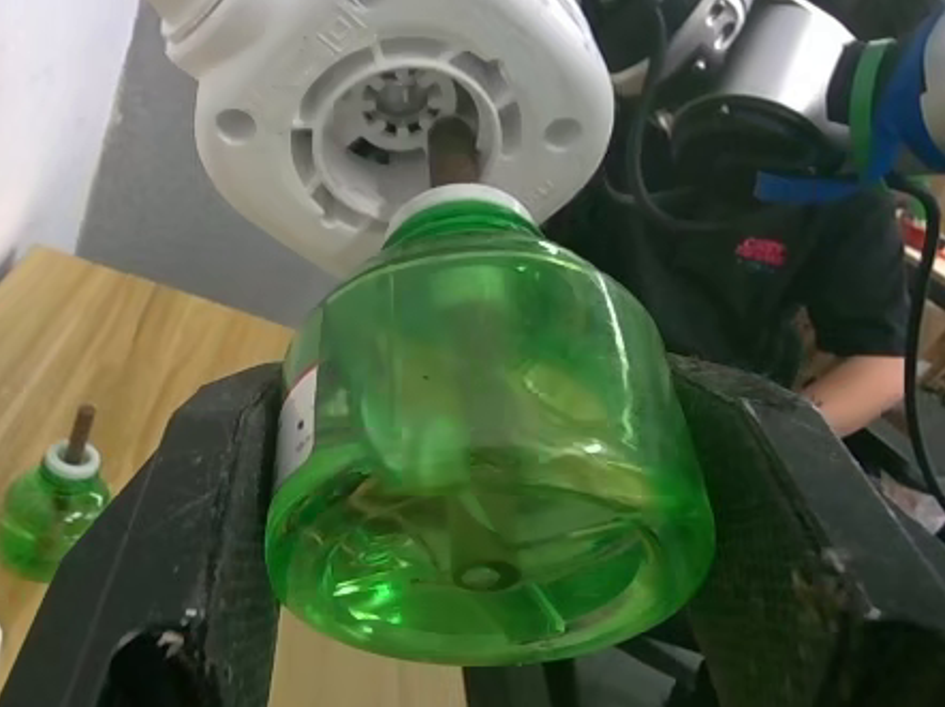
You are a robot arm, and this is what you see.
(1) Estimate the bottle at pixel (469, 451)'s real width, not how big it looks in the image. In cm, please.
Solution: roughly 3.8 cm
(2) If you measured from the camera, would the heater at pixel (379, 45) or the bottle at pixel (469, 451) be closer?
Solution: the bottle
